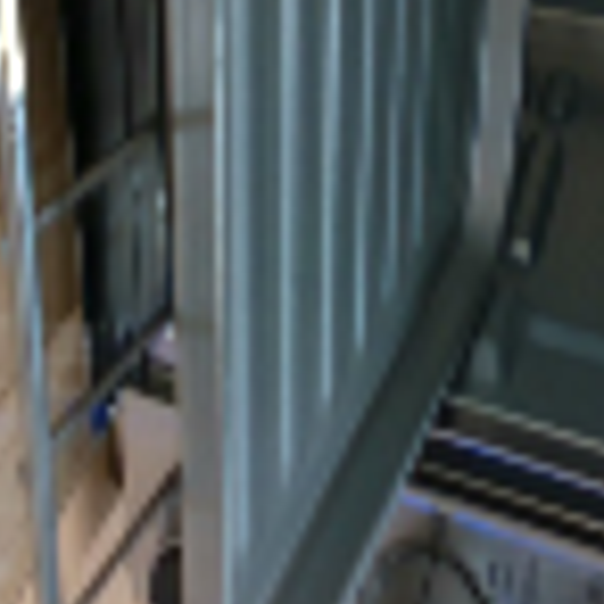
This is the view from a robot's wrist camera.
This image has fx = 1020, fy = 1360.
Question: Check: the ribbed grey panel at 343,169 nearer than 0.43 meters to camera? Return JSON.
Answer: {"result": true}

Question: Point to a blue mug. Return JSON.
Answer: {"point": null}

